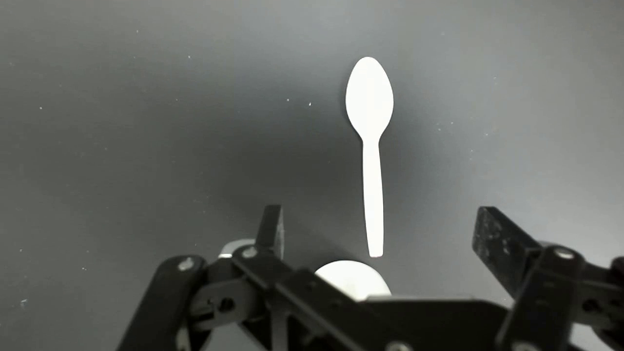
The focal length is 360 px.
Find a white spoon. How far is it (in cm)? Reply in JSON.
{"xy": [369, 100], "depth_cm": 24.3}
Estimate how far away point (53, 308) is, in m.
0.291
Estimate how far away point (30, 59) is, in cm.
24.0
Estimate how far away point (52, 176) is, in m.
0.261
